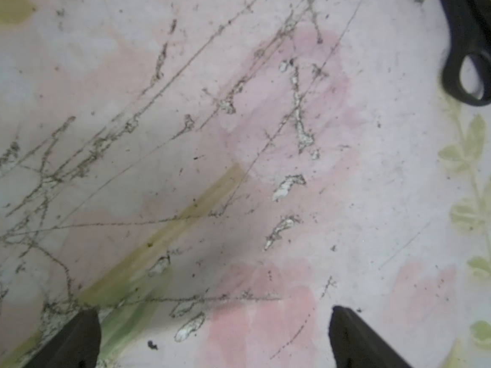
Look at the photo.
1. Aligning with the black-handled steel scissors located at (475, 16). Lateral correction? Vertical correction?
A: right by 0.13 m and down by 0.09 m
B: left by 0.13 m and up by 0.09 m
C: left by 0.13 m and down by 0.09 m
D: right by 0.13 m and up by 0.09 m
D
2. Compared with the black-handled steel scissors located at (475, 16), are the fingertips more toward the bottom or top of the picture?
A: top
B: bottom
B
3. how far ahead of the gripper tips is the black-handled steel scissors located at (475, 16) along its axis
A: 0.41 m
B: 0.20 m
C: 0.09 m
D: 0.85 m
C
